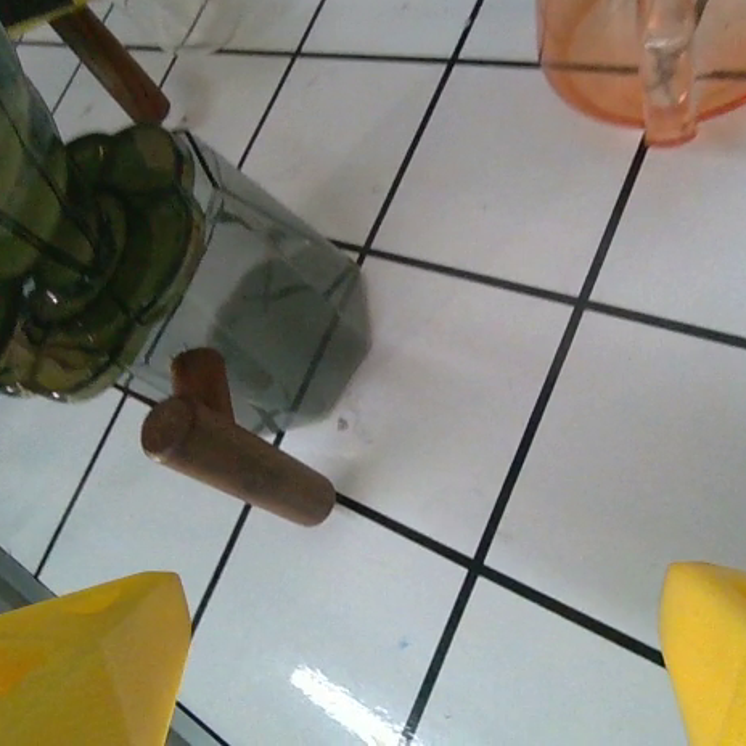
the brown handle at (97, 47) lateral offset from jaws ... 0.16 m left.
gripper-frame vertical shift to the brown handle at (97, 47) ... 0.07 m up.
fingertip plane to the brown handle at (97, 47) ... 0.28 m.
